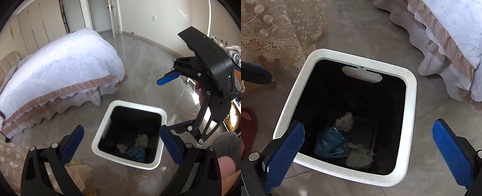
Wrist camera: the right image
The depth of the wrapper located at (x=329, y=139) is 41.3 cm.
The camera is separated from point (x=333, y=147) by 41.3 cm.
Between point (x=288, y=4) and point (x=394, y=2), the one lying at greater depth is point (x=394, y=2).
Out of point (x=396, y=68) and point (x=447, y=112), the one further from the camera is point (x=447, y=112).
Looking through the camera, point (x=341, y=160) is about 43.2 cm away.
Point (x=246, y=139) is at a depth of 45.6 cm.
